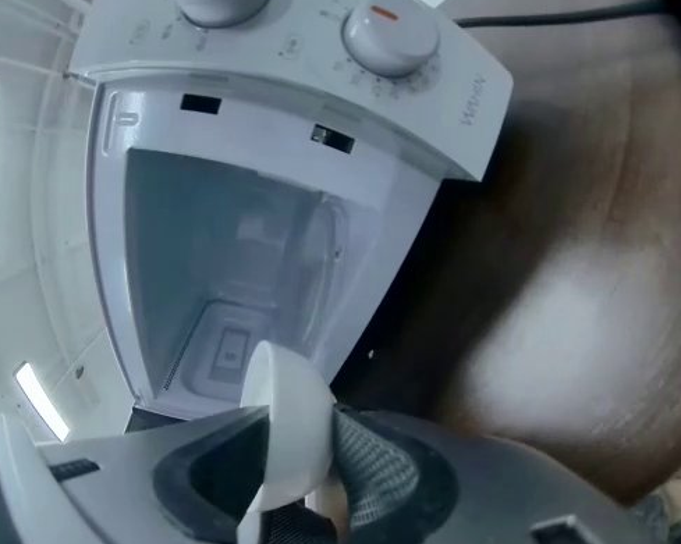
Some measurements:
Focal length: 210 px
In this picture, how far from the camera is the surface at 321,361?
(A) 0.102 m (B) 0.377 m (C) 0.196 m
C
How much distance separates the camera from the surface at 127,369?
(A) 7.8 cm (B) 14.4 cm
B
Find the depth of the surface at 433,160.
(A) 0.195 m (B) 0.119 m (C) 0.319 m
B
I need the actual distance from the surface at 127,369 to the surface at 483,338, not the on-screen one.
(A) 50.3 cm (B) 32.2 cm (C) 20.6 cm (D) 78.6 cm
B
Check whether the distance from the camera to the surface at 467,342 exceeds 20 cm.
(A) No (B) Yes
A
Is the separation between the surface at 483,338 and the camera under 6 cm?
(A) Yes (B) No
B
